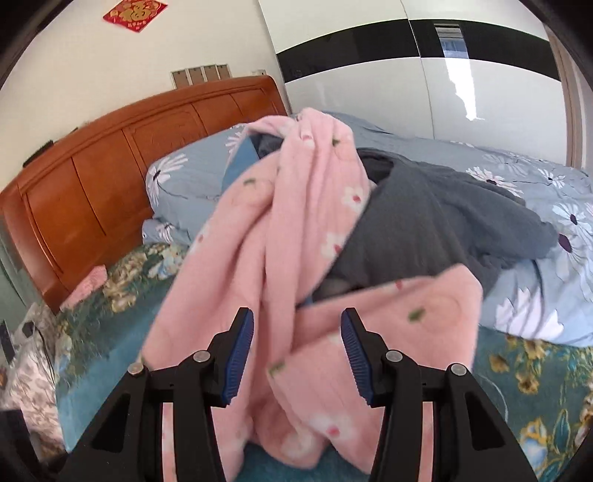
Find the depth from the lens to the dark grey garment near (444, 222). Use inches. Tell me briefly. It's roughly 10.2 inches from the lens.
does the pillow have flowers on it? yes, it has white daisy-like flowers on it.
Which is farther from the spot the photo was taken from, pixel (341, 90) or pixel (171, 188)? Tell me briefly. Pixel (341, 90).
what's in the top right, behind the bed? a glossy white wardrobe with a black band
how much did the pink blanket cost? i can't tell its price from the photo.
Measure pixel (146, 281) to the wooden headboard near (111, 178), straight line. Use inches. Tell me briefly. ~19.7 inches
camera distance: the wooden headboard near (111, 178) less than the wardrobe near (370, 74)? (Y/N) Y
